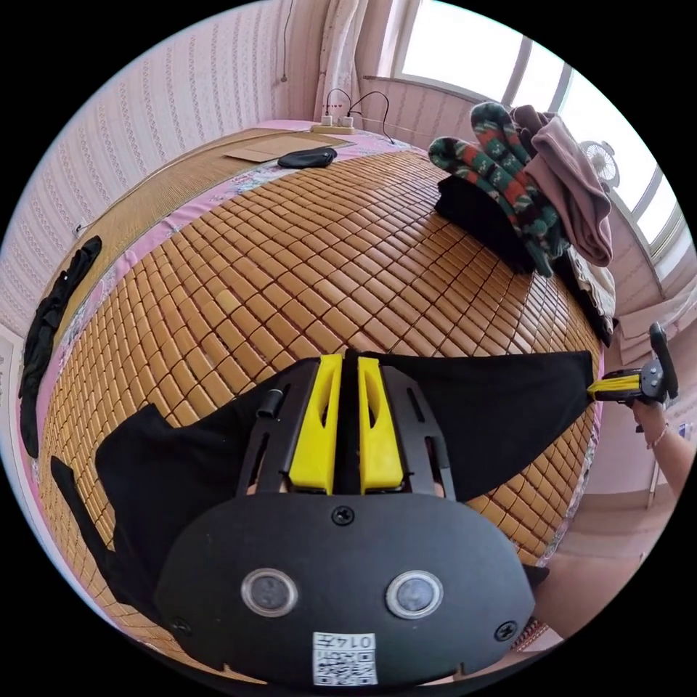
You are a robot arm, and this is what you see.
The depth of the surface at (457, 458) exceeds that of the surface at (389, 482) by 12.2 centimeters.
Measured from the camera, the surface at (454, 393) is 20.7 centimeters away.
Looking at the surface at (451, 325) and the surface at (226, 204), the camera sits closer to the surface at (451, 325).
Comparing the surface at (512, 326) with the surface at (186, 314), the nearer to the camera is the surface at (186, 314).
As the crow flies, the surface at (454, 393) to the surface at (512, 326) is 16.9 centimeters.
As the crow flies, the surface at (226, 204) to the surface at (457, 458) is 57.0 centimeters.
